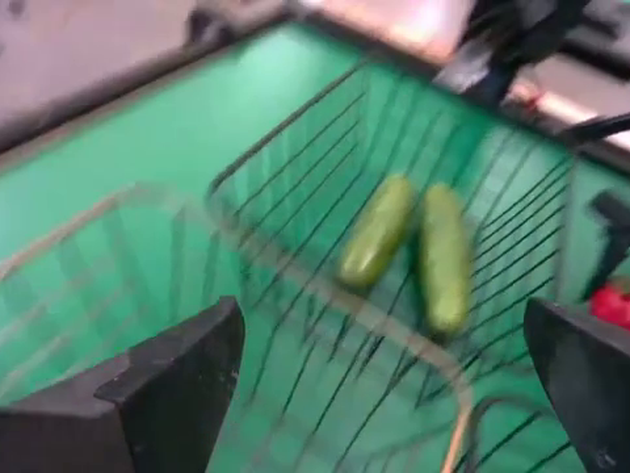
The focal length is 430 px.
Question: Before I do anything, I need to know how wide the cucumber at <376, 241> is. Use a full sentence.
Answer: The breadth of the cucumber at <376, 241> is about 0.045 metres.

